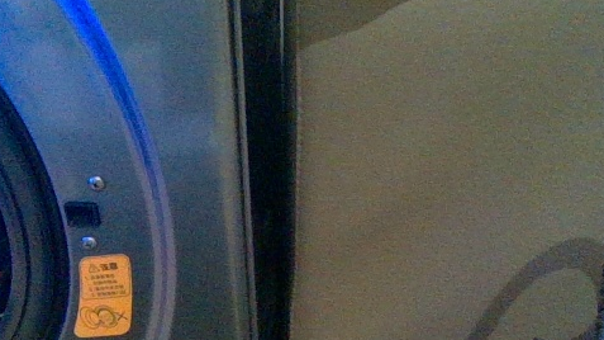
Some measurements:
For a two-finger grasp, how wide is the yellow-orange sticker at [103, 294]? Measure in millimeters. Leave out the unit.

34

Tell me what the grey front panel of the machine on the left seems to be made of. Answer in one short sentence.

It seems to be made of metal.

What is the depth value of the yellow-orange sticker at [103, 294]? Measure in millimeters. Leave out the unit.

304

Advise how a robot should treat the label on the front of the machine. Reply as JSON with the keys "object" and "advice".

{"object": "label", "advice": "Leave it stuck on and avoid scraping or peeling it, so that its printing stays readable."}

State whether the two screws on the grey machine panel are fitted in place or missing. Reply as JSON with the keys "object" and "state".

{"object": "screws", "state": "fitted in place"}

